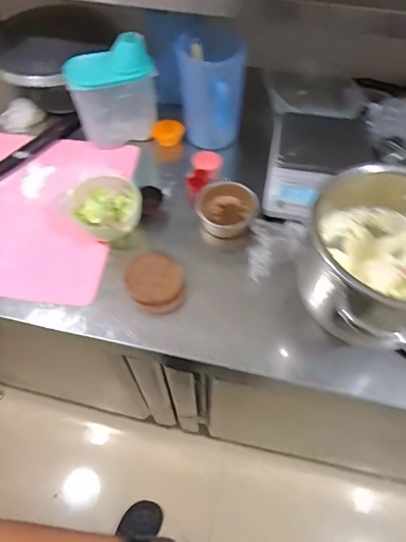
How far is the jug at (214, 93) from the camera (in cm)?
79.5
